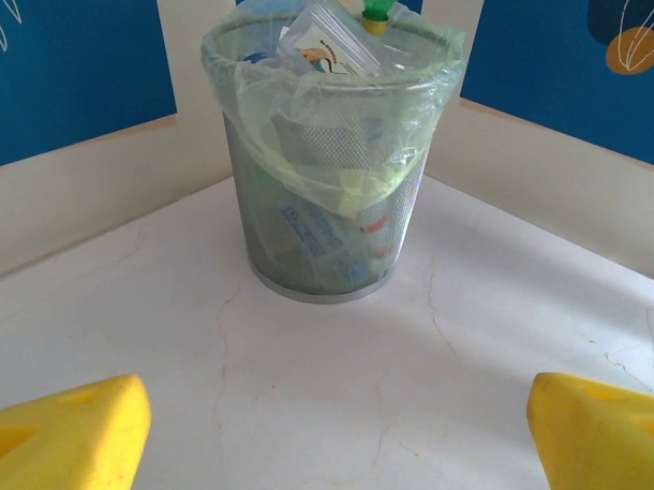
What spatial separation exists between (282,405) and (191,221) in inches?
13.38

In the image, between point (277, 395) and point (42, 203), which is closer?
point (277, 395)

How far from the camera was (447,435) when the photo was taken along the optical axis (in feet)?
1.345

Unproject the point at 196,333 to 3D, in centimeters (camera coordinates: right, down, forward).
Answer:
(-15.0, 10.3, 48.9)

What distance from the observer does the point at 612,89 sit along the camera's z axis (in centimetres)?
58.8

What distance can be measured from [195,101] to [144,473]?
514 millimetres

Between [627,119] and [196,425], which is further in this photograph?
[627,119]

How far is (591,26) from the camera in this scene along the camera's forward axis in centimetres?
57.3

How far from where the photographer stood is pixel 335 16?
0.379 meters

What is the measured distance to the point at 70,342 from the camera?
47.3cm

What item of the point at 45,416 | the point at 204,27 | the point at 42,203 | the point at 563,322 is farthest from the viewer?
the point at 204,27

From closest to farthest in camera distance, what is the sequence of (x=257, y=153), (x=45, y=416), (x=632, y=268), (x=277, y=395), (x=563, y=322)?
(x=45, y=416), (x=257, y=153), (x=277, y=395), (x=563, y=322), (x=632, y=268)

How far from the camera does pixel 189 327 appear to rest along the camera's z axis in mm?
495

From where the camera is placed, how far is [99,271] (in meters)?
0.558

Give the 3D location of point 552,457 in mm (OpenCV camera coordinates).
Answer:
(46, 43, 85)

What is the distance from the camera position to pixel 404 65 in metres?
0.467

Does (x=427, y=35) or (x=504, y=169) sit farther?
(x=504, y=169)

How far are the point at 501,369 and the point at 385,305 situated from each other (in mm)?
152

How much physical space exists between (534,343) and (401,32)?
40.8 centimetres

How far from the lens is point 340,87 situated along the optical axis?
0.331 m

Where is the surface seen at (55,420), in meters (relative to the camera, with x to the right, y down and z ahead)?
(-0.046, 0.030, 0.071)

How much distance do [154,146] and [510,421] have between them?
0.598 meters

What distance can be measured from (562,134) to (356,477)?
591mm
